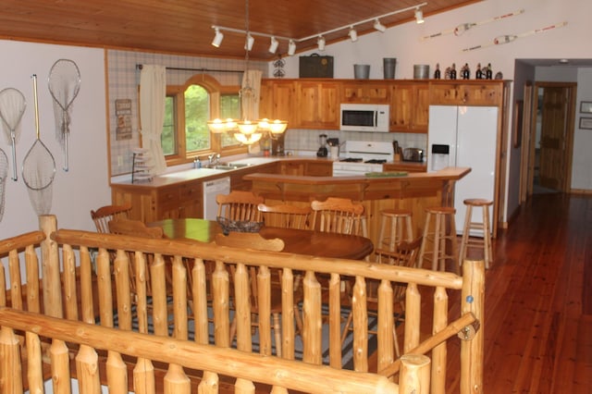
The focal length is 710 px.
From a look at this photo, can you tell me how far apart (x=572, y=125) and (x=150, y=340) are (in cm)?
1229

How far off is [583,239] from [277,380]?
8.26 meters

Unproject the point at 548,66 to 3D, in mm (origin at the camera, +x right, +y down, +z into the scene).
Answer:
(4342, -2246, 12164)

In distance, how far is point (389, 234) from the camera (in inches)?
295

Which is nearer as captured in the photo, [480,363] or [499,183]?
[480,363]

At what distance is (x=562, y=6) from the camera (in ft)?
30.9

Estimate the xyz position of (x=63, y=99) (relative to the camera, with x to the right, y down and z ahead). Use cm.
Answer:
(-229, -96, 697)

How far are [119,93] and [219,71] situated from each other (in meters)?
2.24

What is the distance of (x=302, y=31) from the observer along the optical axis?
9.49m

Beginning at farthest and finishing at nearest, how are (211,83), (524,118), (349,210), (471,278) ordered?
(524,118) → (211,83) → (349,210) → (471,278)

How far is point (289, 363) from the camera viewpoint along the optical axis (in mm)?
2170

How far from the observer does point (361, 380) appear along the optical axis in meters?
2.06

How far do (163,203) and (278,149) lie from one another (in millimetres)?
3813

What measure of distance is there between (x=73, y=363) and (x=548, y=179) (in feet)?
38.4

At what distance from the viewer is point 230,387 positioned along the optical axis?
3.86m

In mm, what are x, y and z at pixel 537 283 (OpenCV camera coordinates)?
(2482, 888, 7273)

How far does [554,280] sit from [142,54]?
5163 millimetres

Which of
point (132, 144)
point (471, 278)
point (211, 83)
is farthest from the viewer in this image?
point (211, 83)

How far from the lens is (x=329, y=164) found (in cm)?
1054

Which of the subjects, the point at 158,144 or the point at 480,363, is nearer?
the point at 480,363

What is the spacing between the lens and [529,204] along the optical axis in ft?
39.7

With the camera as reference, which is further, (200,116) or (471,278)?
(200,116)

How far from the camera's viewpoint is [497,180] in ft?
31.4
